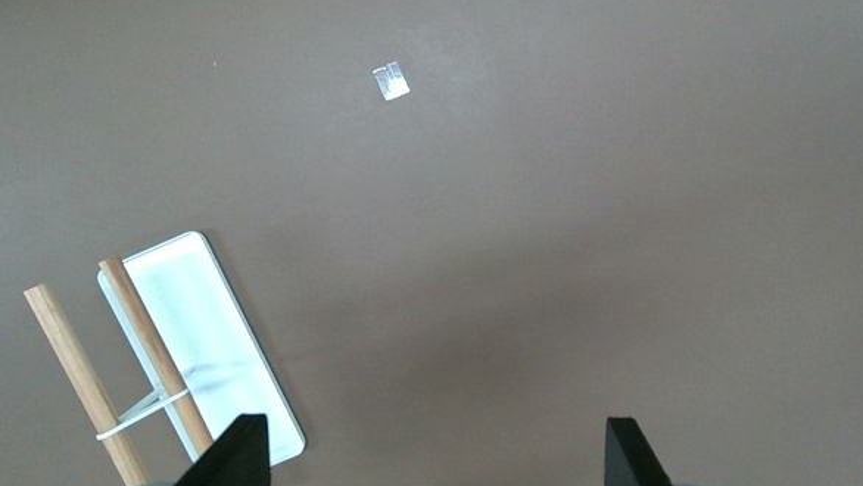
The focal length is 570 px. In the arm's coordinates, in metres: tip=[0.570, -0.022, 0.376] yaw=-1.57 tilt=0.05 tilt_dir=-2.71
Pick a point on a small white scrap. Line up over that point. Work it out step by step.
Small white scrap: pixel (393, 87)
Spot straight below the gripper: (457, 225)
Gap right in the picture: about -0.055 m
Gap up in the picture: about 0.130 m
Picture right, in the arm's axes = (cos(yaw), sin(yaw)) = (cos(-1.57), sin(-1.57)) = (0.001, -1.000)
Picture up, in the arm's axes = (-sin(yaw), cos(yaw)) = (1.000, 0.001)
Move = gap right * picture right + gap up * picture up = -0.055 * (0.001, -1.000) + 0.130 * (1.000, 0.001) = (0.130, 0.055) m
New position = tip + move = (0.570, -0.022) + (0.130, 0.055) = (0.700, 0.033) m
Length of the move = sqrt(0.130^2 + 0.055^2) = 0.141 m
Lined up already (within 0.02 m)? 0.141 >= 0.02, so no
